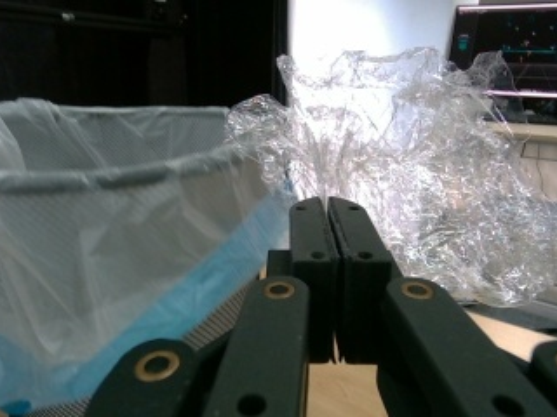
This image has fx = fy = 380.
Where in the image do you see the lit monitor, and how far from the camera (in cm)? Not visible? Then just say 'skip'.
(550, 44), 136.7 centimeters
